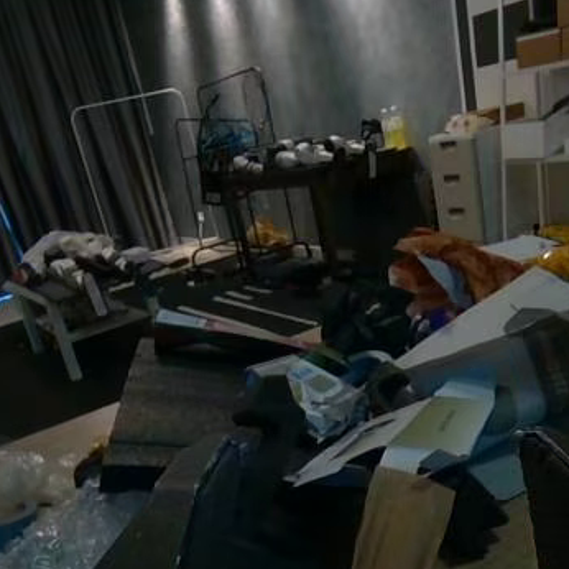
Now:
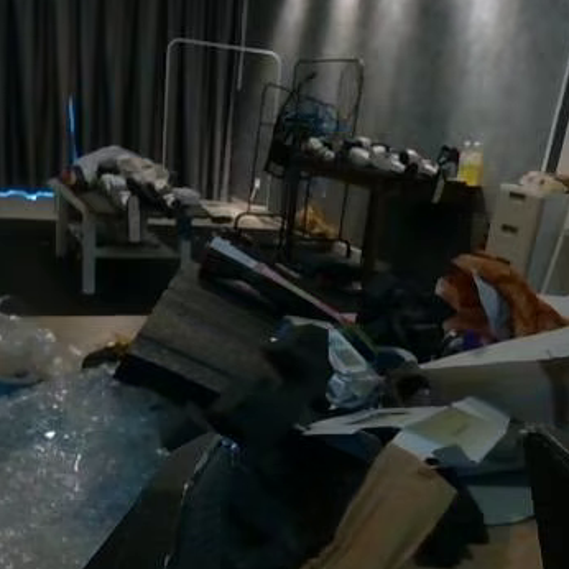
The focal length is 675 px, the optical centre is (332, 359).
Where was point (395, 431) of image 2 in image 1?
[380, 452]
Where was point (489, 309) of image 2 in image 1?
[444, 283]
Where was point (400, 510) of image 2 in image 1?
[406, 531]
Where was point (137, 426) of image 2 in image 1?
hidden
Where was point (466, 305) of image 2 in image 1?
[423, 283]
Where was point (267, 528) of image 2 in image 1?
out of view
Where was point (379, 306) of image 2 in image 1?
[339, 316]
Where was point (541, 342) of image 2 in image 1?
[504, 298]
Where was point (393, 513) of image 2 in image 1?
[401, 537]
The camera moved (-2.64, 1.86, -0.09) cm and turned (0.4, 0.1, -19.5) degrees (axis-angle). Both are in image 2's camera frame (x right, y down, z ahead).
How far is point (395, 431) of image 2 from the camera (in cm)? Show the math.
Same point in image 1: (380, 452)
Lens distortion: small
With the camera's turn undone = (380, 452) rotated by (-0.4, -0.1, 19.5) degrees = (344, 467)
Parallax in x = 344 − 395 = -51 px
Pixels from centre = 344 − 332 = 12 px
Depth = (focal length × move right − pixels from centre × move ahead) / parallax = (675 × (-2.64) − 12 × (-0.09)) / (-51) = (-1782 − (-1.08)) / (-51) = -1780.92 / (-51) = 34.9 cm
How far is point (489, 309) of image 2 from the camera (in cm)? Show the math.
Same point in image 1: (444, 283)
Lens distortion: small
With the camera's turn undone = (444, 283) rotated by (-0.4, -0.1, 19.5) degrees = (461, 329)
Parallax in x = 461 − 489 = -28 px
Pixels from centre = 461 − 332 = 129 px
Depth = (focal length × move right − pixels from centre × move ahead) / parallax = (675 × (-2.64) − 129 × (-0.09)) / (-28) = (-1782 − (-11.61)) / (-28) = -1770.39 / (-28) = 63.2 cm
